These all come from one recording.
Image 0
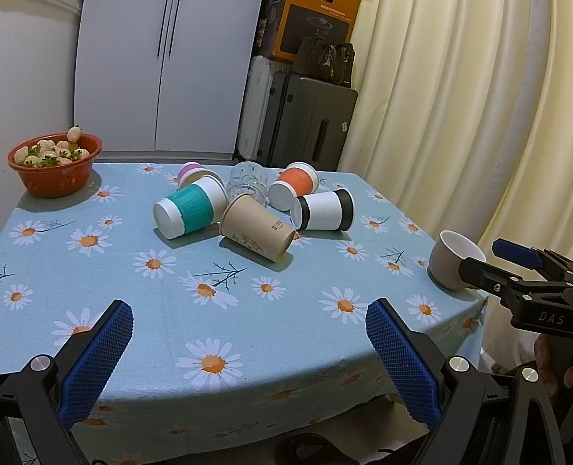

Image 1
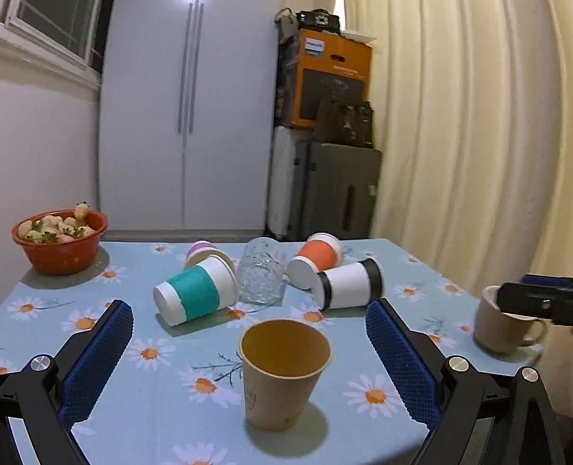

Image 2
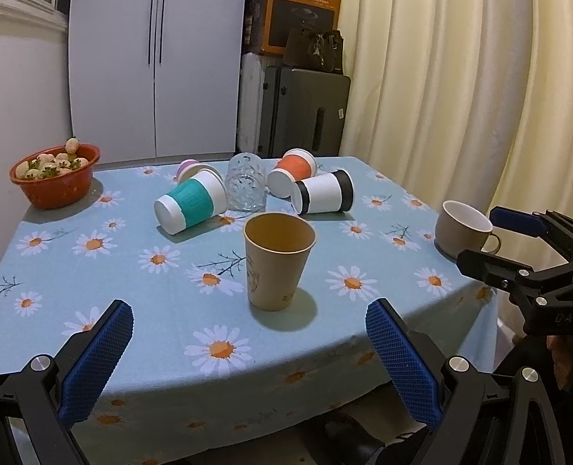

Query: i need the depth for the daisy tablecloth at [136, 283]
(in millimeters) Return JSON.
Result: {"value_mm": 302}
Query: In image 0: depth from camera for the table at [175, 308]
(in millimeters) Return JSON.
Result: {"value_mm": 290}
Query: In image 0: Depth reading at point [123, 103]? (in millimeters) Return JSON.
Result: {"value_mm": 1322}
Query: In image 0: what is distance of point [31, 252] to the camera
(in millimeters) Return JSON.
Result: {"value_mm": 271}
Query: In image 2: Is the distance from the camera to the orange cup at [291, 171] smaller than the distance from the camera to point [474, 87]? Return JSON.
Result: {"value": true}
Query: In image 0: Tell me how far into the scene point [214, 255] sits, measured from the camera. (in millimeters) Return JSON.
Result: {"value_mm": 380}
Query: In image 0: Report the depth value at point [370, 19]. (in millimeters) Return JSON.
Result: {"value_mm": 1184}
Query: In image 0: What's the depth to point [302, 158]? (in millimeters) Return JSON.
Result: {"value_mm": 1410}
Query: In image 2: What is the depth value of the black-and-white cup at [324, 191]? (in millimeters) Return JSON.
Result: {"value_mm": 463}
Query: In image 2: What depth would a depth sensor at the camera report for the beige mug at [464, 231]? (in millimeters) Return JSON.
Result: {"value_mm": 394}
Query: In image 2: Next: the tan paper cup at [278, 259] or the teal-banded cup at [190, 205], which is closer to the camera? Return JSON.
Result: {"value": "tan paper cup"}
